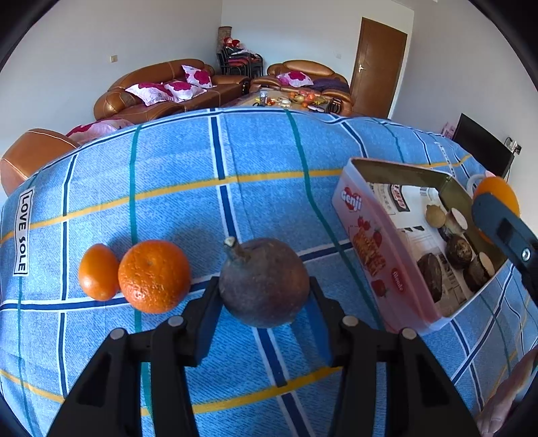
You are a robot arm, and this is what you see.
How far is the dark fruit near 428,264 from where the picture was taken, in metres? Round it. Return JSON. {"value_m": 0.11}
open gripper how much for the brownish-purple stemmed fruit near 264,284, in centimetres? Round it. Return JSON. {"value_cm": 4}
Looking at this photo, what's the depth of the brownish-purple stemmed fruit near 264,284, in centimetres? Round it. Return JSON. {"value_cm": 9}
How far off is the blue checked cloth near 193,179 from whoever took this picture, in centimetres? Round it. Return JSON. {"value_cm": 16}
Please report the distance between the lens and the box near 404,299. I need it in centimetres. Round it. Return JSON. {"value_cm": 10}
